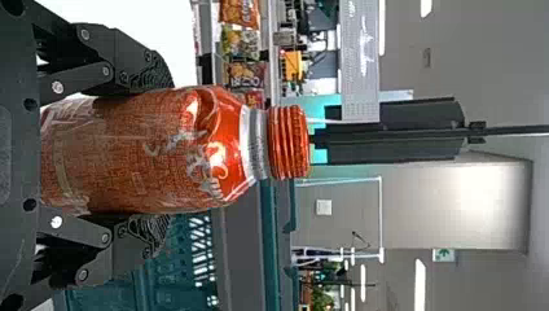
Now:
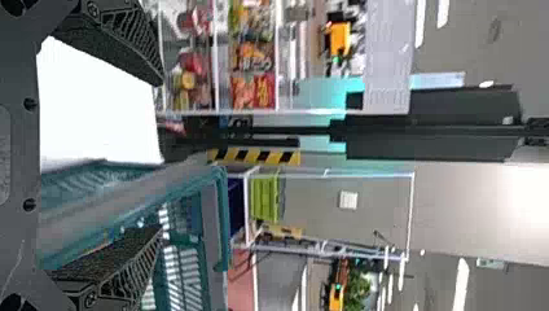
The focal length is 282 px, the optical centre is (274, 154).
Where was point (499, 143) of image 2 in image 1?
[449, 143]
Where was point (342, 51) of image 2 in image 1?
[296, 75]
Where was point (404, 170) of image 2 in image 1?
[373, 174]
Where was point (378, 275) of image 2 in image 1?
[340, 290]
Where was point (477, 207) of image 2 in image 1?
[432, 204]
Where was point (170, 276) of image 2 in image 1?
hidden
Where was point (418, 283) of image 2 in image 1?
[380, 291]
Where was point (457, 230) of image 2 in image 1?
[419, 225]
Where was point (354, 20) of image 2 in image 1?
[304, 47]
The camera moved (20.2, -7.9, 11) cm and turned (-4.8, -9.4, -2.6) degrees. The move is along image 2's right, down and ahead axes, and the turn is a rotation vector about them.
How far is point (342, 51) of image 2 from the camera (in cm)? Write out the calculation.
Same point in image 1: (296, 75)
Lens distortion: small
Corrected for the turn = (296, 75) rotated by (4.8, 9.4, 2.6) degrees = (349, 48)
Shift in x = 349 - 342 = 7 px, too small to triangulate
Depth ≈ 758.8 cm
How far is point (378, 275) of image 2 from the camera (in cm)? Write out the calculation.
Same point in image 1: (340, 290)
Lens distortion: small
Corrected for the turn = (340, 290) rotated by (4.8, 9.4, 2.6) degrees = (382, 272)
Shift in x = 382 - 378 = 4 px, too small to triangulate
Depth ≈ 814.7 cm
